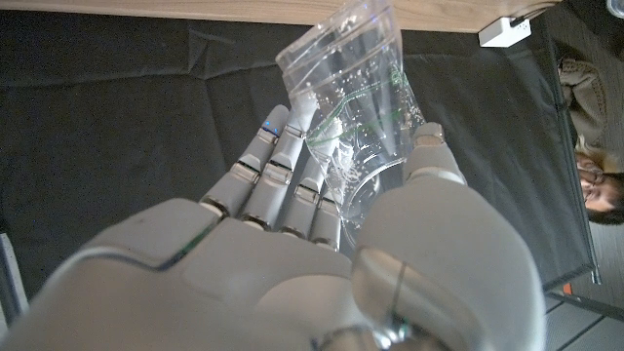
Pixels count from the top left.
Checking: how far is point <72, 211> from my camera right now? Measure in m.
About 0.408 m
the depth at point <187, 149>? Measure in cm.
About 47.5 cm
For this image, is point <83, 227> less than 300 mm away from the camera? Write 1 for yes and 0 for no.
0
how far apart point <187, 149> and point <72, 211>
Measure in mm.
About 222 mm
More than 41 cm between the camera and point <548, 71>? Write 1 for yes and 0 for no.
1
